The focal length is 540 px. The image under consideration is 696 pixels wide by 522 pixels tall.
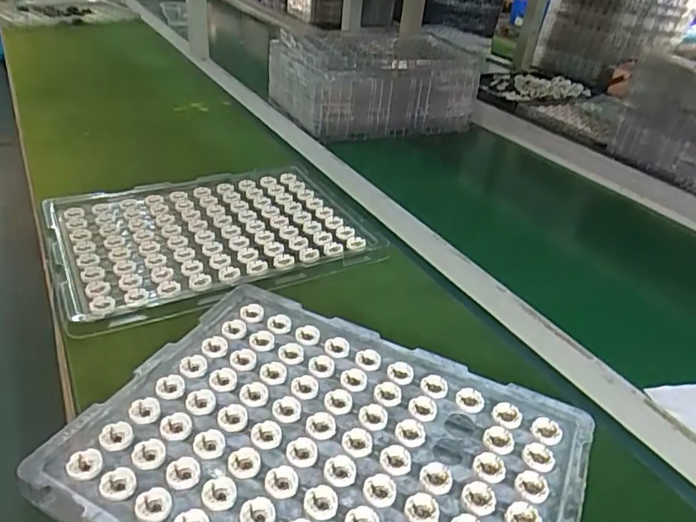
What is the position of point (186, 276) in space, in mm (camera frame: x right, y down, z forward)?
(-170, 16, 568)

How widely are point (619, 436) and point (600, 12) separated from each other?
1.466m

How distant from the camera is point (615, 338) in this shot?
1485 millimetres

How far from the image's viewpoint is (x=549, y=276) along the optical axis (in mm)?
1359

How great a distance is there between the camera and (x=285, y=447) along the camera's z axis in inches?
15.62

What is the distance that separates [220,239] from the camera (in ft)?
2.052

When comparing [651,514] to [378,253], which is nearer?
[651,514]

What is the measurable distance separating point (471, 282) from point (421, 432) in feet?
0.769

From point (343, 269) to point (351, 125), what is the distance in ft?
1.453

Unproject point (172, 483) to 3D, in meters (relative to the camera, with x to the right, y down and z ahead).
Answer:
(-0.120, 0.152, 0.366)

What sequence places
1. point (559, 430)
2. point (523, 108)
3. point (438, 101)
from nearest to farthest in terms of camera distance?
point (559, 430) → point (438, 101) → point (523, 108)

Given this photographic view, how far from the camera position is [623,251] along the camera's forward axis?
1305mm

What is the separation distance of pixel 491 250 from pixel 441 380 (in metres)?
0.881

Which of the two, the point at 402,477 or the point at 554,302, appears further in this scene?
the point at 554,302

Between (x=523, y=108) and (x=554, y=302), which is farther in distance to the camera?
(x=554, y=302)

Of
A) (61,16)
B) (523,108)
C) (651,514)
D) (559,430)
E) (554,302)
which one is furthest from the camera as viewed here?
(61,16)

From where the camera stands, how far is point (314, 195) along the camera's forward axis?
2.415 feet

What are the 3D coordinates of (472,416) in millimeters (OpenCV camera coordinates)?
(101, 126, 432)

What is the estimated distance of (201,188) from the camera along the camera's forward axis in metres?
0.720

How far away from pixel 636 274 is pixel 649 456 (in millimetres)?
1058

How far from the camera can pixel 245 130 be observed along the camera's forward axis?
978 millimetres

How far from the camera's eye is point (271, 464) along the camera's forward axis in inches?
15.13

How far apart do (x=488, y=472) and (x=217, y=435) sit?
7.92 inches
